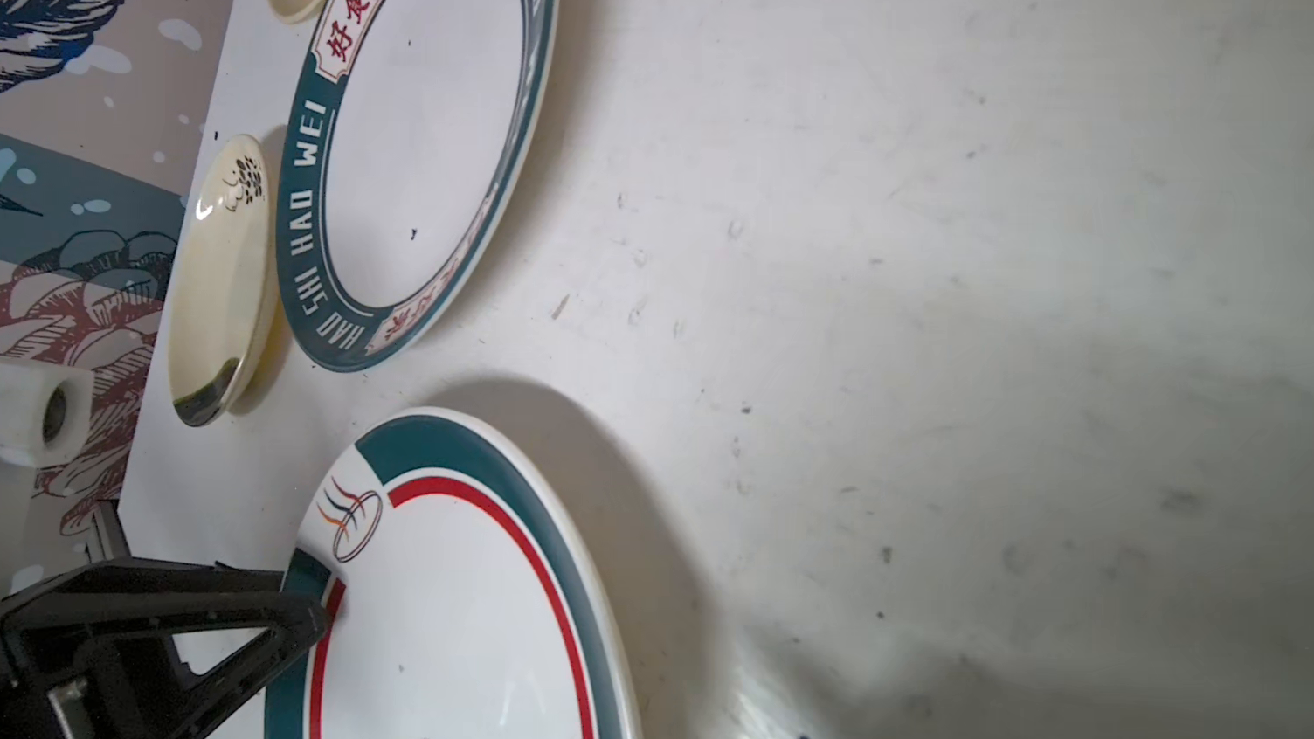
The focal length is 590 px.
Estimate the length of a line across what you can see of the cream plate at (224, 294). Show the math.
Actual size: about 15.2 cm
Opposite edges: (208, 422), (241, 135)
Size in pixels = sqrt((241 - 208)^2 + (422 - 135)^2) = 289 px
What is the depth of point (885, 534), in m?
0.108
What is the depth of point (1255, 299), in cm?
8.1
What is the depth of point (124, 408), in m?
0.534
